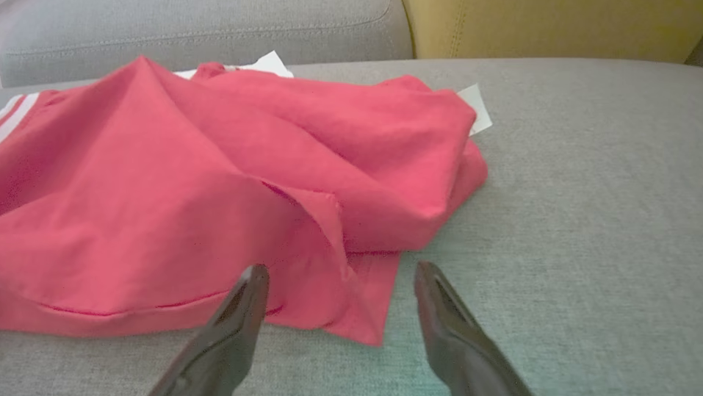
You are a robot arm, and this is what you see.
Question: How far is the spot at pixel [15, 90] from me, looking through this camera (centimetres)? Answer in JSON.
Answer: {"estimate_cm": 31.0}

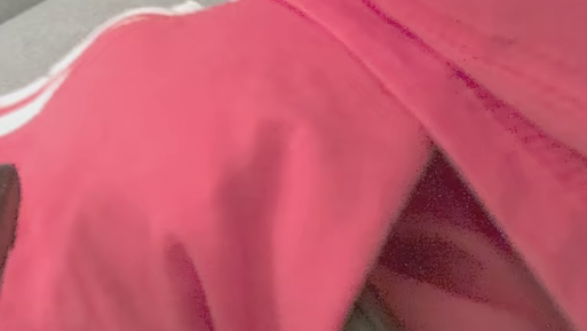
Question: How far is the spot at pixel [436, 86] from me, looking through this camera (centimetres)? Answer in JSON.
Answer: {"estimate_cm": 10.7}

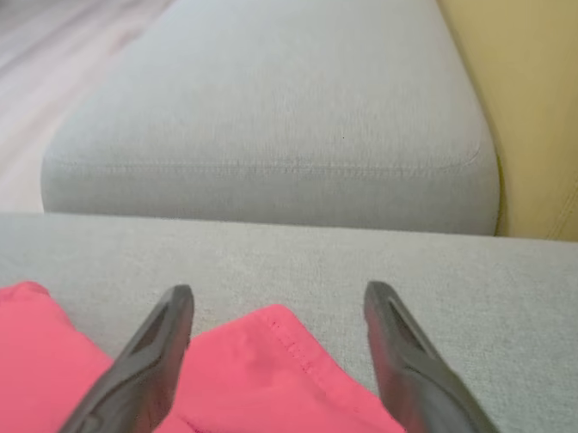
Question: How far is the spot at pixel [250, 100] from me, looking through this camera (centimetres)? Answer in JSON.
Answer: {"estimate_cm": 52.0}

